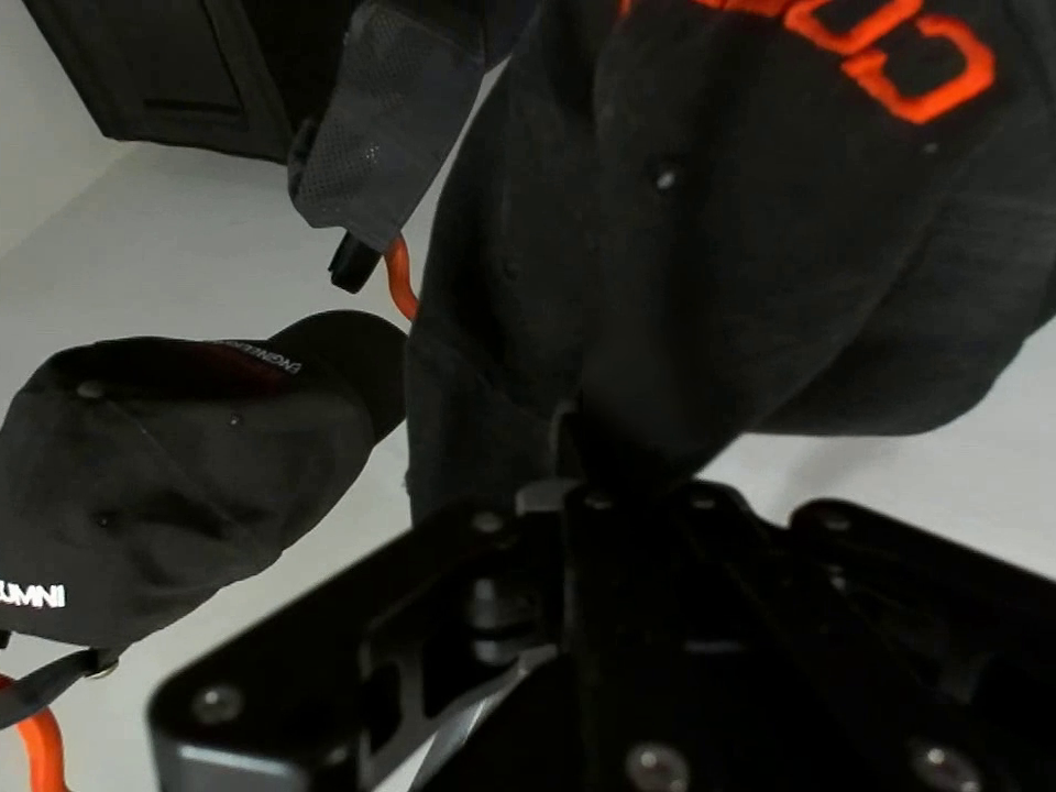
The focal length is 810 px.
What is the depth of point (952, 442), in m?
0.780
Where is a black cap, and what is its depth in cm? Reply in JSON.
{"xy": [182, 452], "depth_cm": 36.3}
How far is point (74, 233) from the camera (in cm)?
146.9
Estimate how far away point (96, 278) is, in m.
1.355
